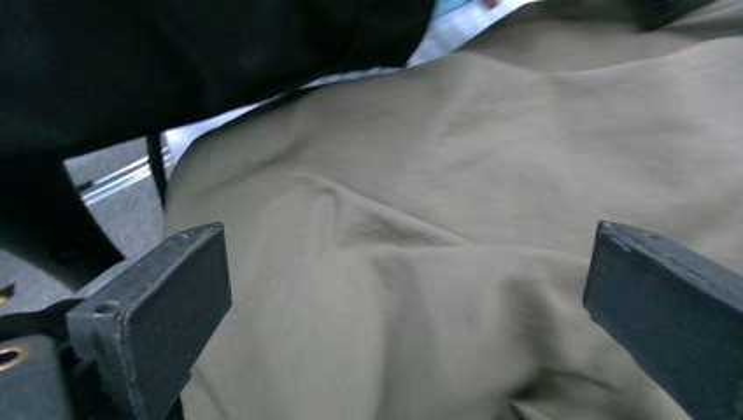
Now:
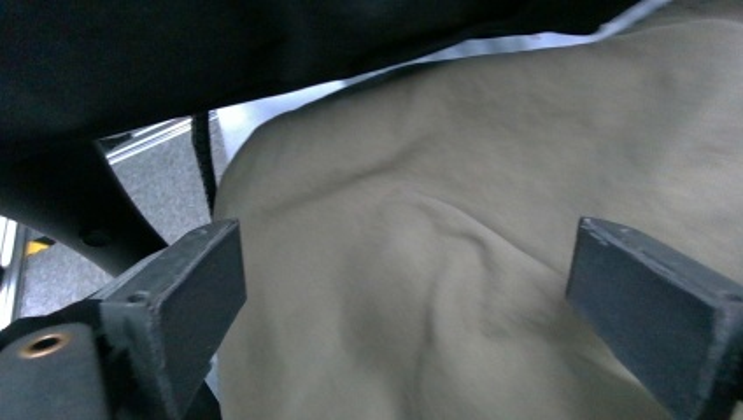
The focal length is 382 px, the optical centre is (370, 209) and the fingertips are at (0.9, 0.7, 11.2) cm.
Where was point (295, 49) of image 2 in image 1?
[210, 90]
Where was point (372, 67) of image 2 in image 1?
[264, 96]
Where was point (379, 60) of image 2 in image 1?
[267, 91]
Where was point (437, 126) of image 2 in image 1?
[312, 128]
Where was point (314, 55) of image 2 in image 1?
[223, 92]
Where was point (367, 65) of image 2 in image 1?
[260, 95]
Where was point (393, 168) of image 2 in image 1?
[287, 158]
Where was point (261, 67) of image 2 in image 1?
[189, 102]
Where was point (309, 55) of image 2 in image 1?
[219, 92]
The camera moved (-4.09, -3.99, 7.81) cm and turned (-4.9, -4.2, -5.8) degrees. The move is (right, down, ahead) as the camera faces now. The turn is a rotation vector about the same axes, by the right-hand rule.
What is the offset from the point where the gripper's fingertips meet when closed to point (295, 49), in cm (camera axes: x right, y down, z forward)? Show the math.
Same point in image 1: (210, 90)
Lens distortion: small
Corrected for the turn = (210, 90) rotated by (4.9, 4.2, 5.8) degrees = (252, 42)
Disparity in x = 252 - 295 = -43 px
Pixels from centre = 252 - 370 = -118 px
Depth = (focal length * move right - pixels from centre * move ahead) / disparity = (382 * (-4.09) - (-118) * 7.81) / (-43) = (-1562.38 - (-921.58)) / (-43) = -640.8 / (-43) = 14.9 cm
Right of the camera = (x - centre x) * depth / focal length = (295 - 370) * 14.9 / 382 = -2.9 cm
Down from the camera = (y - centre y) * depth / focal length = (49 - 209) * 14.9 / 382 = -6.2 cm
Offset = (right, down, depth) - fingertips = (-2.9, -6.2, 14.9) - (0.9, 0.7, 11.2) = (-3.8, -6.9, 3.7) cm
If I closed now, would that point be between the fingertips? no
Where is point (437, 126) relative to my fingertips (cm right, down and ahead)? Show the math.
Same point in image 1: (312, 128)
Lens distortion: small
Corrected for the turn = (312, 128) rotated by (4.9, 4.2, 5.8) degrees = (350, 90)
Disparity in x = 350 - 437 = -87 px
Pixels from centre = 350 - 370 = -20 px
Depth = (focal length * move right - pixels from centre * move ahead) / disparity = (382 * (-4.09) - (-20) * 7.81) / (-87) = (-1562.38 - (-156.2)) / (-87) = -1406.18 / (-87) = 16.2 cm
Right of the camera = (x - centre x) * depth / focal length = (437 - 370) * 16.2 / 382 = 2.8 cm
Down from the camera = (y - centre y) * depth / focal length = (126 - 209) * 16.2 / 382 = -3.5 cm
Offset = (right, down, depth) - fingertips = (2.8, -3.5, 16.2) - (0.9, 0.7, 11.2) = (1.9, -4.2, 5.0) cm
If I closed now, would that point be between the fingertips? no
